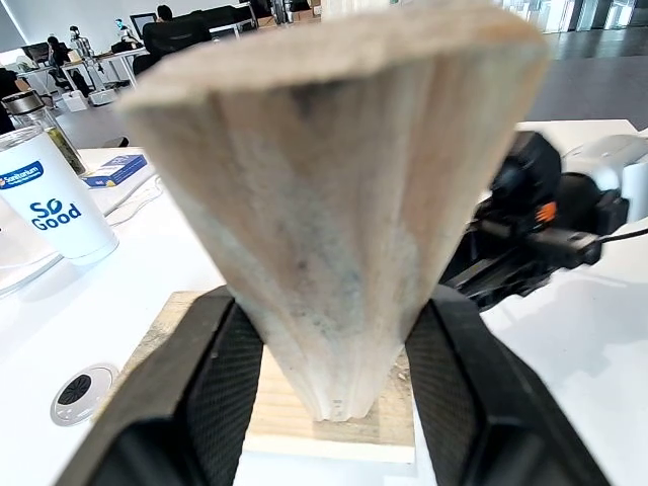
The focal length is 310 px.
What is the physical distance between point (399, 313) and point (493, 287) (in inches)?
5.61

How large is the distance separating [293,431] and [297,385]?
87 millimetres

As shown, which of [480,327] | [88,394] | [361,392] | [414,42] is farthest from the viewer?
[88,394]

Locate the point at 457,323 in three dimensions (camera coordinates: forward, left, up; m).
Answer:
(0.065, -0.027, -0.013)

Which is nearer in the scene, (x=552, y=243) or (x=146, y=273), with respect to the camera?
(x=552, y=243)

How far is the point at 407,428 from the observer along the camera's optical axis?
0.172 metres

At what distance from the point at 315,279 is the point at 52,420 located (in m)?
0.290

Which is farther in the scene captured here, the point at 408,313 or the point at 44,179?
the point at 44,179

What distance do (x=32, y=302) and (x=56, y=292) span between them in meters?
0.023

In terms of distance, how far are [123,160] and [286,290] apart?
70.6 cm

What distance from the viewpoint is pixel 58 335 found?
291mm

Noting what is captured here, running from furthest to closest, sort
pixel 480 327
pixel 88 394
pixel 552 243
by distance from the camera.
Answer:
pixel 88 394, pixel 552 243, pixel 480 327

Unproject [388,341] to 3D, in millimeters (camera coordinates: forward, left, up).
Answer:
(82, -15, -21)

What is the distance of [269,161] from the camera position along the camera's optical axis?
0.044m

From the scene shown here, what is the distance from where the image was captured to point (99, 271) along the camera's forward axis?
0.359m

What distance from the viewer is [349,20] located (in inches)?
1.83

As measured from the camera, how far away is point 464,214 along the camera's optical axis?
5.6 centimetres

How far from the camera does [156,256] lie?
0.369 m

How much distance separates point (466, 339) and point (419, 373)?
0.063 feet

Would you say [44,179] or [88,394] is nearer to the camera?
[88,394]

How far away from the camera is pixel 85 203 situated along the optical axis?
36.9 centimetres

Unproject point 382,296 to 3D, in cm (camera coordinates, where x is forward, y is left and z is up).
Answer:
(6.5, -1.1, -0.7)

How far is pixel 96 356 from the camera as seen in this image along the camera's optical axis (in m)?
0.268
